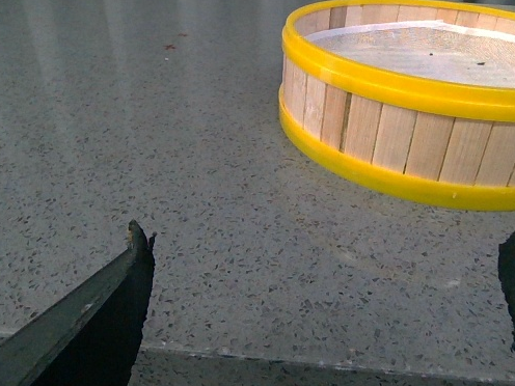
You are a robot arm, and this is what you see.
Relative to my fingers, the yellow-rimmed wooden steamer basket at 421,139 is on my right.
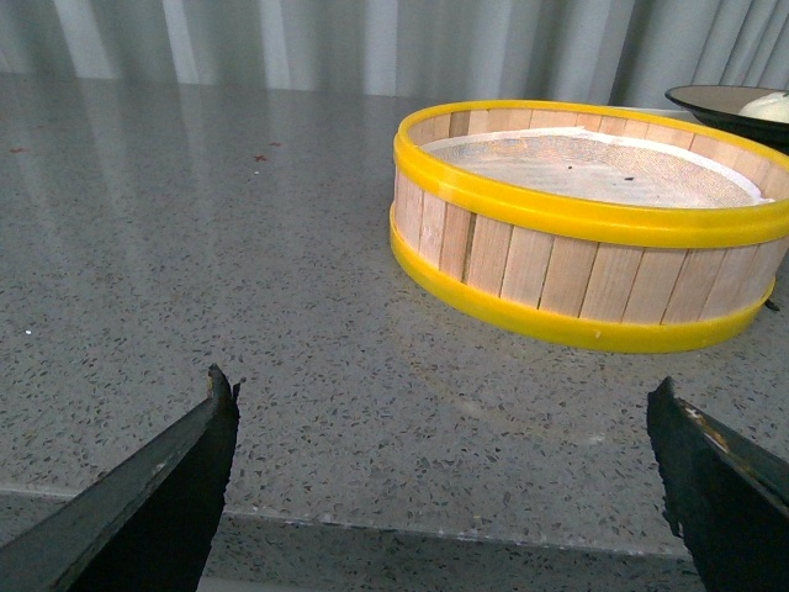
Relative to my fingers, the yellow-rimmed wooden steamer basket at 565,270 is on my right.
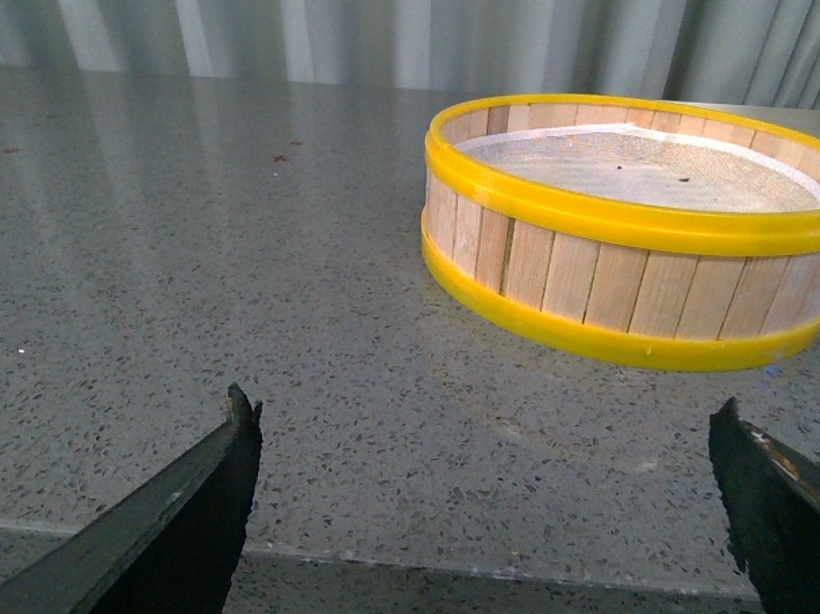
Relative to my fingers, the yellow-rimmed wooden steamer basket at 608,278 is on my right.
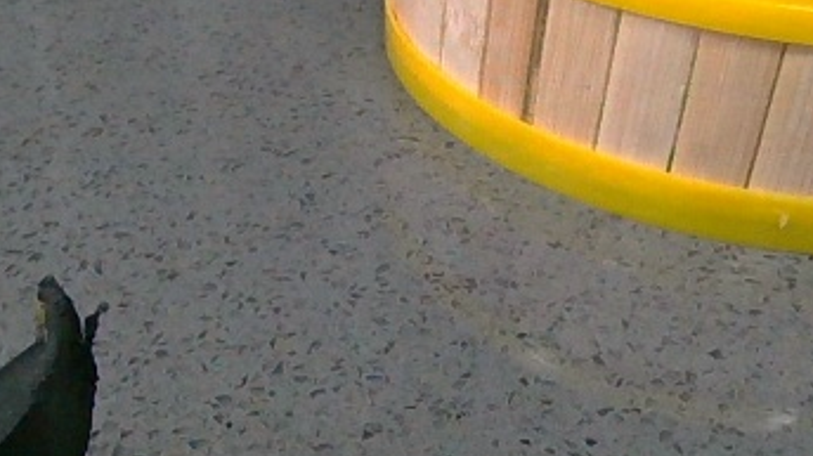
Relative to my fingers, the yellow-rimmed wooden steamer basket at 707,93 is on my right.
